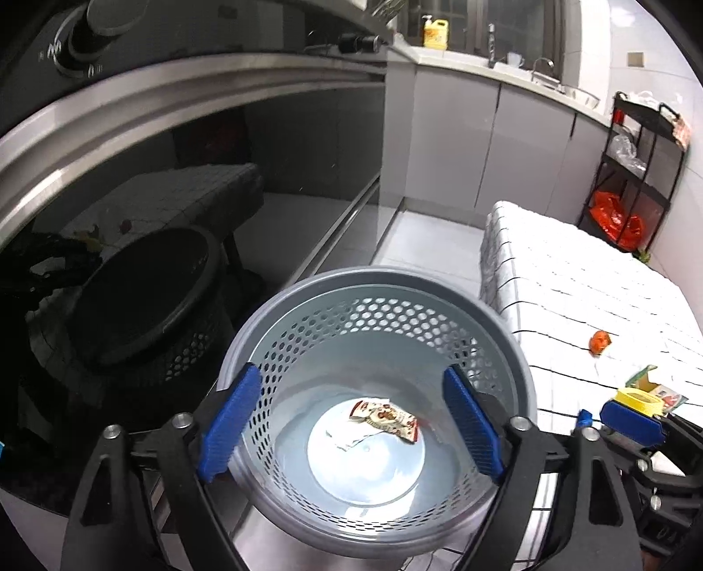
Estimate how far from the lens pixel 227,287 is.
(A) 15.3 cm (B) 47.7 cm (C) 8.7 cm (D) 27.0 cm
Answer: (D)
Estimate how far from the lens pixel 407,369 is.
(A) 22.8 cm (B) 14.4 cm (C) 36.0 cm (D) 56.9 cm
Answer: (C)
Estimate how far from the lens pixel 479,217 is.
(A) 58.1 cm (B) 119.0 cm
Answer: (B)
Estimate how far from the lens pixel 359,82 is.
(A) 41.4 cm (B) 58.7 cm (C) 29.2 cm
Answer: (A)
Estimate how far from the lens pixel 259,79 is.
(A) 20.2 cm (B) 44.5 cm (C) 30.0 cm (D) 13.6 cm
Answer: (A)
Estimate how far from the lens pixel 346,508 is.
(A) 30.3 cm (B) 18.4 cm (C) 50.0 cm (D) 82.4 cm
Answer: (A)
